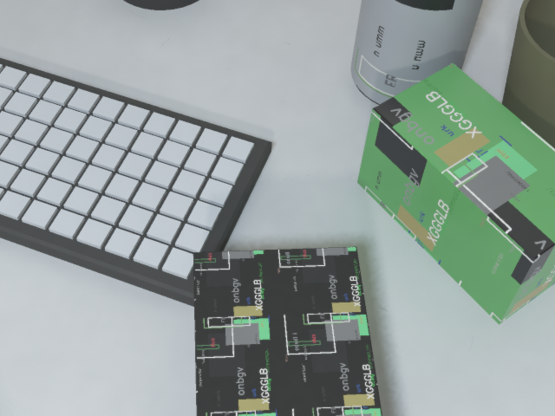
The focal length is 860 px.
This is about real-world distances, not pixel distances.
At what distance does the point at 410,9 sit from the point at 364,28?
4.9 cm

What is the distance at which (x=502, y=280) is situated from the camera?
0.494m

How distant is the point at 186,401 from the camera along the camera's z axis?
1.581 ft

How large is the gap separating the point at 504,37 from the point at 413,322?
26.5 cm

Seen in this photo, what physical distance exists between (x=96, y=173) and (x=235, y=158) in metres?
0.090

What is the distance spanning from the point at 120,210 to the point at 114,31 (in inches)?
7.10

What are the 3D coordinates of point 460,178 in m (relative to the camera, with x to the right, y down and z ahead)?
(0.103, -0.017, 0.489)

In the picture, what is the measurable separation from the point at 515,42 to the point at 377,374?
221mm

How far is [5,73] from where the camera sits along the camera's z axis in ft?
1.962

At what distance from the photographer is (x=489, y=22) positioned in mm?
676

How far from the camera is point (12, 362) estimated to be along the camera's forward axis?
0.490 metres

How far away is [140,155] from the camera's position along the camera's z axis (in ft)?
1.853

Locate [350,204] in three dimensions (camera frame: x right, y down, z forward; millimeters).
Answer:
(48, -3, 567)

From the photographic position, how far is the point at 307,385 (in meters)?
0.419

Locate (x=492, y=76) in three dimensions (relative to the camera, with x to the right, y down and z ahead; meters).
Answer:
(0.158, -0.097, 0.641)

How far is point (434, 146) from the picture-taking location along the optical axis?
0.501 m

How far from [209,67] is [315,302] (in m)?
0.252

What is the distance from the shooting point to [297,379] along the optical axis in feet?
1.381
